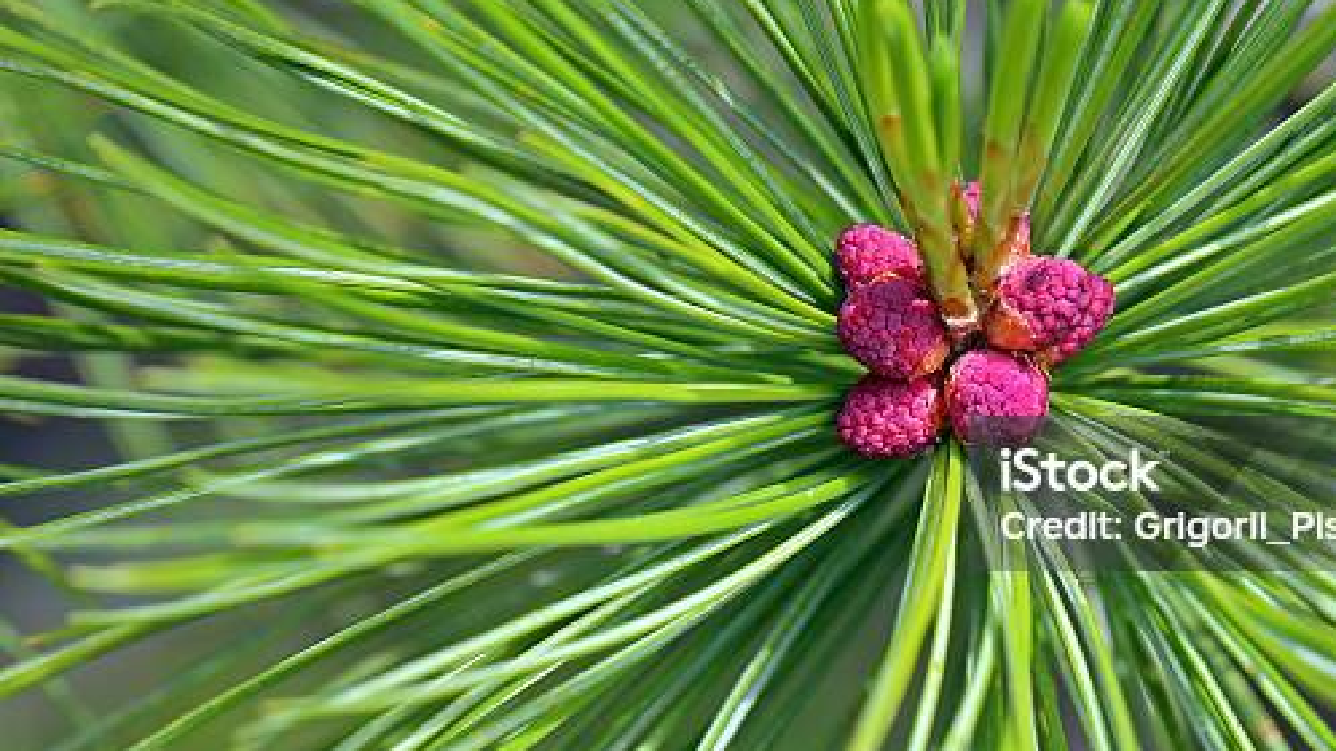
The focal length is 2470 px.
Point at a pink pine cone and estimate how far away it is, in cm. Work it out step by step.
Pixel: (1050, 307)
Opposite edges: (988, 320), (1114, 293)
Size in pixels = √((1114 - 988)² + (320 - 293)²) = 129 px
Real size ≈ 1.2 cm
Distance from the camera = focal length · real size / size in pixels = 2470 · 1.2 / 129 = 23.0 cm
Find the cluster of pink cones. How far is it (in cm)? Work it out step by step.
Pixel: (951, 358)
Opposite edges: (851, 355), (1109, 317)
Size in pixels = √((1109 - 851)² + (355 - 317)²) = 261 px
Real size ≈ 2.4 cm
Distance from the camera = focal length · real size / size in pixels = 2470 · 2.4 / 261 = 22.7 cm
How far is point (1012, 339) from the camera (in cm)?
23.0
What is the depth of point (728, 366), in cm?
23.6
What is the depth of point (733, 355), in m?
0.238
